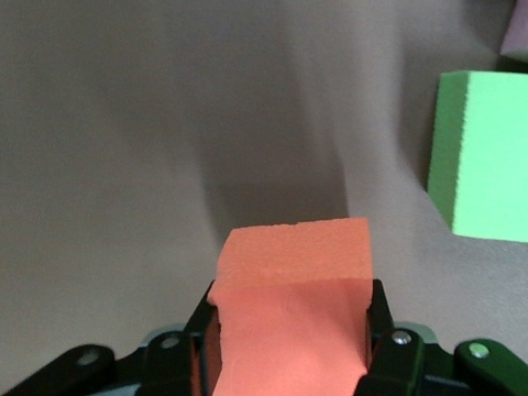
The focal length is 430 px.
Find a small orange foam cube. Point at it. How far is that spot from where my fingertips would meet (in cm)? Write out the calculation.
Where the fingertips would meet: at (296, 299), depth ≈ 16.4 cm
Small orange foam cube: at (293, 303), depth ≈ 13.5 cm
Ahead = object depth − fingertip depth = 13.5 − 16.4 = -2.9 cm
Right of the fingertips ≈ 0.1 cm
Down from the fingertips ≈ -1.0 cm
Distance = √(ahead² + right² + down²) = √((-2.9)² + 0.1² + (-1.0)²) = 3.1 cm
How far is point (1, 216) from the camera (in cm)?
24.6
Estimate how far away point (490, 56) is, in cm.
20.2
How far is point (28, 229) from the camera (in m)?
0.245
